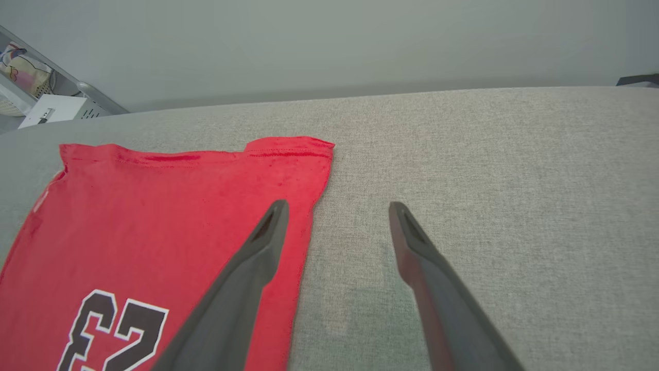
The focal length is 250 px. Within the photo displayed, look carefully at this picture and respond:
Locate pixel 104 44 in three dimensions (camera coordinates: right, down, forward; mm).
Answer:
(-435, -270, 465)

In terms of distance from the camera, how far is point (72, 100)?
723 millimetres

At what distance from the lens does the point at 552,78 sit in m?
0.394

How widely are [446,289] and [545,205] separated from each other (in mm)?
170

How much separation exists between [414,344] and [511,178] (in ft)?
0.470

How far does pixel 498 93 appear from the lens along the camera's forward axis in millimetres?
244

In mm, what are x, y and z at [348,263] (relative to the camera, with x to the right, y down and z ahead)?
(14, 58, 184)

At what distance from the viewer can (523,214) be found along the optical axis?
0.591ft

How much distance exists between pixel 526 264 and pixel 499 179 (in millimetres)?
65

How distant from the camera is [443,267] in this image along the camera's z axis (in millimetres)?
74

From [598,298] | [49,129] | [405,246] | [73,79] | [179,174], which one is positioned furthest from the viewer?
[73,79]

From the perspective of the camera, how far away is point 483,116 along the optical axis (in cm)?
23.0

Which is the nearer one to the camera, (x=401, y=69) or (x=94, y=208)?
(x=94, y=208)

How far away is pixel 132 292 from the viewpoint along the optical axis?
0.657ft

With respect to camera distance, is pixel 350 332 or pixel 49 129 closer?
pixel 350 332

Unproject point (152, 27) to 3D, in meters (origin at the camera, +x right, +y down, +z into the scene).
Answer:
(-0.302, -0.268, 0.417)

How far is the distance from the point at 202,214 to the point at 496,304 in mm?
233

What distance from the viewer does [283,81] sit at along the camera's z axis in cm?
49.0

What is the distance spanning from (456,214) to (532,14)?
0.322 m

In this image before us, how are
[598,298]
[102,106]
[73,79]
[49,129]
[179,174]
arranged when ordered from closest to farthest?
[598,298] → [179,174] → [49,129] → [73,79] → [102,106]

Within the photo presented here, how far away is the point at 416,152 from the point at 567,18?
31.4 cm

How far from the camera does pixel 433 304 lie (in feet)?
0.222
